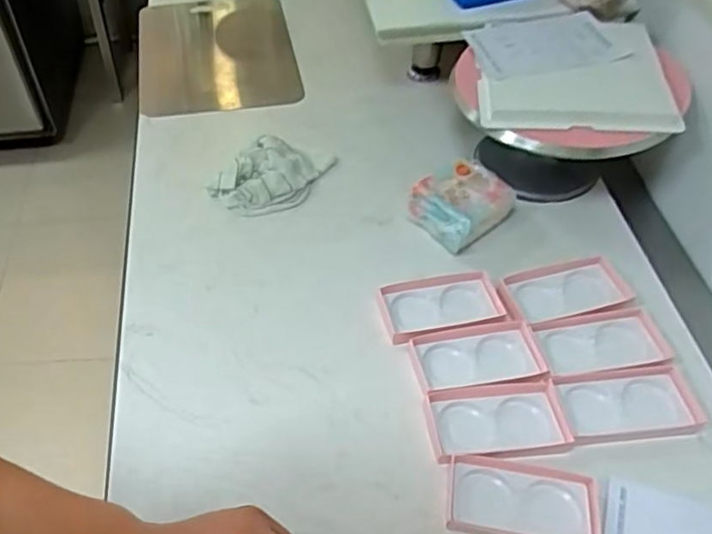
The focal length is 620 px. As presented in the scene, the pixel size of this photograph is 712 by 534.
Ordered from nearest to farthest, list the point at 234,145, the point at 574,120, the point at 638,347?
the point at 638,347 < the point at 574,120 < the point at 234,145

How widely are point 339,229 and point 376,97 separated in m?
0.385

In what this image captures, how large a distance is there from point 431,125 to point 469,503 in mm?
634

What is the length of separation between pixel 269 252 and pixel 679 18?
26.77 inches

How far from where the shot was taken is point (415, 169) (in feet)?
3.308

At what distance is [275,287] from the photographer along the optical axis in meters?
0.855

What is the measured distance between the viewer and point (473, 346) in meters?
0.803

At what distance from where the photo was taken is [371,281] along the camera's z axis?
857mm

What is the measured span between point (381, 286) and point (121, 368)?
1.175 feet

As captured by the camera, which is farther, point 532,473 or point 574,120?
point 574,120

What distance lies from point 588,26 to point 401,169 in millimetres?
329

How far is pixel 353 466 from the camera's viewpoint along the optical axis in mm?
683

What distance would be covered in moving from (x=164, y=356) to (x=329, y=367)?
213 millimetres

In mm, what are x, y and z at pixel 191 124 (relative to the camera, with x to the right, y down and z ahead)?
(-292, -248, 1097)

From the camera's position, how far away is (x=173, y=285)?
2.818 feet

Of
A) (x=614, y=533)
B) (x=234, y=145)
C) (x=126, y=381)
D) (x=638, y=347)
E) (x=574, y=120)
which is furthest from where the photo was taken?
(x=234, y=145)

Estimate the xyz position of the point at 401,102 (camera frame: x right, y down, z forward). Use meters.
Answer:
(0.070, -0.287, 1.191)

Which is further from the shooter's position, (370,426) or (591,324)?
(591,324)

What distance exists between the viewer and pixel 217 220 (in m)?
0.951

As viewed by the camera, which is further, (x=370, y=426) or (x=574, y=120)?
(x=574, y=120)

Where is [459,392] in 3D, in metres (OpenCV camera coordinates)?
(0.117, 0.149, 0.751)

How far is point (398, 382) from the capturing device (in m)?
0.749

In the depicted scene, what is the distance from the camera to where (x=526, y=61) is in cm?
97.5
